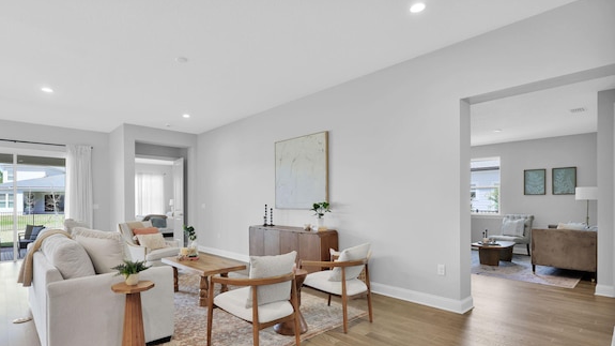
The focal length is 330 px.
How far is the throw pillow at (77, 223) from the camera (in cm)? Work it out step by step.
Endpoints: (64, 229), (86, 223)
Real span ≈ 34.0 cm
Span in the image = √((86 - 64)² + (229 - 223)²) = 23 px
Distance = focal length × real span / span in the image = 330 × 34.0 / 23 = 487.8 cm
